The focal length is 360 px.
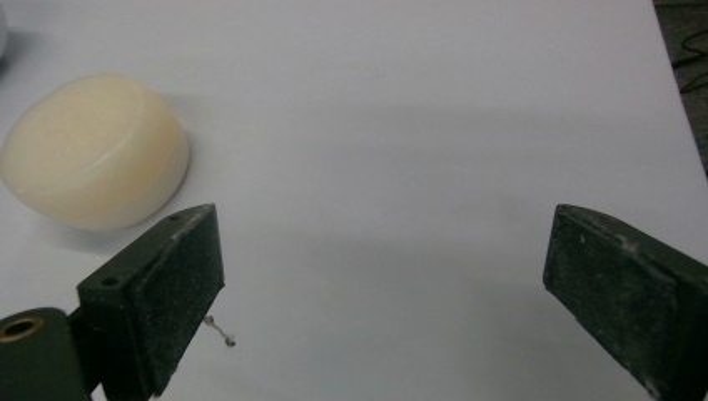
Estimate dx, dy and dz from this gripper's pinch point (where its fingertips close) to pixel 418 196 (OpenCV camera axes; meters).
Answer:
(0.017, -0.010, 0.031)

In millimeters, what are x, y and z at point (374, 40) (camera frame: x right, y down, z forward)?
(12, -83, 187)

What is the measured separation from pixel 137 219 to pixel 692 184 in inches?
8.41

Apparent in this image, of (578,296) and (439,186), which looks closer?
(578,296)

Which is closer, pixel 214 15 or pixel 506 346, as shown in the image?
pixel 506 346

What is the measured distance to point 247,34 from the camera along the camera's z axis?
0.681ft

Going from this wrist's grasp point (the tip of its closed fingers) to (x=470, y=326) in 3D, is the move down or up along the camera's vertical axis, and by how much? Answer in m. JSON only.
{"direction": "down", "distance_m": 0.033}

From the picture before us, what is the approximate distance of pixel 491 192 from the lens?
13.9cm

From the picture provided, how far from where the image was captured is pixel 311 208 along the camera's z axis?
14.8 cm

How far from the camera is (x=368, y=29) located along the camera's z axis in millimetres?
192

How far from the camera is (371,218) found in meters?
0.142

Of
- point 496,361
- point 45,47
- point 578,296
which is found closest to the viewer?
point 578,296

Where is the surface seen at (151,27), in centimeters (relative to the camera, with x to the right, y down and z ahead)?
(-12.8, -11.1, 22.9)

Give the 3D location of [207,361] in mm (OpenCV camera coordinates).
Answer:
(-51, 56, 127)

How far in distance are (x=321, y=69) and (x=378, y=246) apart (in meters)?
0.100

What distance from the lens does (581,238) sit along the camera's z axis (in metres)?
0.079

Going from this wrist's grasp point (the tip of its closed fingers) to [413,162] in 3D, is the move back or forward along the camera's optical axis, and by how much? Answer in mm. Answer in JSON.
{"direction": "forward", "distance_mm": 38}

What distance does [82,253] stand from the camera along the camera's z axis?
0.157 meters

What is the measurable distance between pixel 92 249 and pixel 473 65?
0.190 m

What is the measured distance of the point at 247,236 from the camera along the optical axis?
147mm

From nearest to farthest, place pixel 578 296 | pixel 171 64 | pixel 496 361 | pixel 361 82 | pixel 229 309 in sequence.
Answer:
1. pixel 578 296
2. pixel 496 361
3. pixel 229 309
4. pixel 361 82
5. pixel 171 64

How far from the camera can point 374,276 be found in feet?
0.431

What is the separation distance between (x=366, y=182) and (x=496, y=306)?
6.7 cm

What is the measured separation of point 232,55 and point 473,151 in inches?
5.56

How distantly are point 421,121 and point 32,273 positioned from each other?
18.2cm

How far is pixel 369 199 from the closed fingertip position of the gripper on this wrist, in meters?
0.035

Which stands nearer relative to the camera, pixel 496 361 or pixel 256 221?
pixel 496 361
